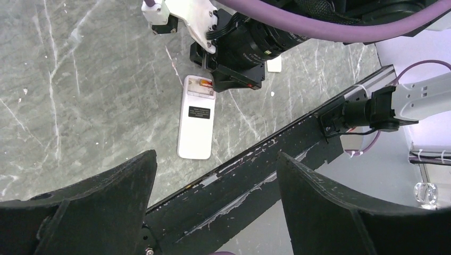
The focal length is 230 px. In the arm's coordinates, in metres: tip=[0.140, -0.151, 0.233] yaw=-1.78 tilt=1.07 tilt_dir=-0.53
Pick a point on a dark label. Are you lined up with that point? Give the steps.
Dark label: at (196, 111)
Where the gripper would land if lowered straight down: (147, 152)
Error right in the picture ≈ 0.069 m
Error up in the picture ≈ 0.065 m
Picture right, in the arm's axes = (cos(yaw), sin(yaw)) = (cos(-1.78), sin(-1.78)) = (-0.208, -0.978)
Picture up, in the arm's axes = (-sin(yaw), cos(yaw)) = (0.978, -0.208)
Move = error right · picture right + error up · picture up = 0.069 · (-0.208, -0.978) + 0.065 · (0.978, -0.208) = (0.049, -0.081) m
New position = tip + move = (0.140, -0.151) + (0.049, -0.081) = (0.189, -0.232) m
Length of the move = √(0.049² + (-0.081)²) = 0.095 m
Lined up (within 0.02 m)? 0.095 ≥ 0.02, so no
